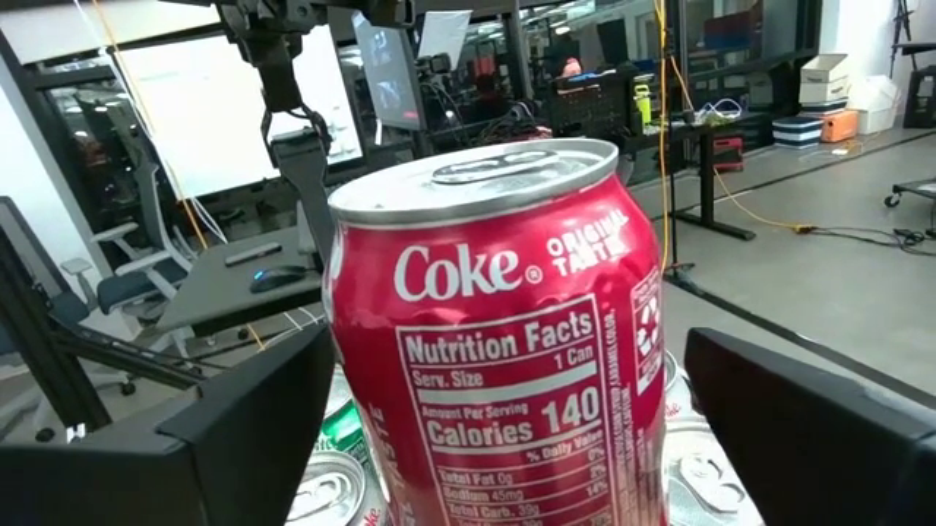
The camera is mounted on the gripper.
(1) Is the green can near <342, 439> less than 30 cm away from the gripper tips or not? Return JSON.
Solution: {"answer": true}
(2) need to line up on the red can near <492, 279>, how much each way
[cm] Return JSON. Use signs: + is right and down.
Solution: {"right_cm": -0.8, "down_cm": -3.1}
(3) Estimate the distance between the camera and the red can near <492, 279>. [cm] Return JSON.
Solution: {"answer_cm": 6.4}
